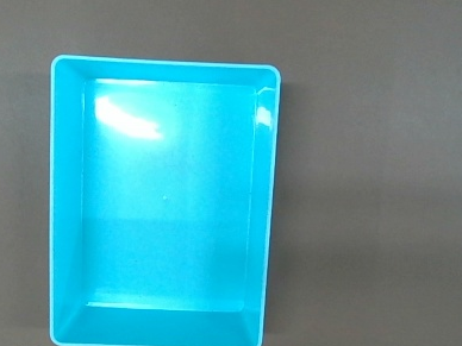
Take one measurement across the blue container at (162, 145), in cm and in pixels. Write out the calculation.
True size ≈ 24.8 cm
Edge pixels: (51, 200), (271, 208)
Size in pixels = √((271 − 51)² + (208 − 200)²) = 220 px
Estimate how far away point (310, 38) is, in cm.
58.1
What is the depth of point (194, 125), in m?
0.59
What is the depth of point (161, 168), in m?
0.60
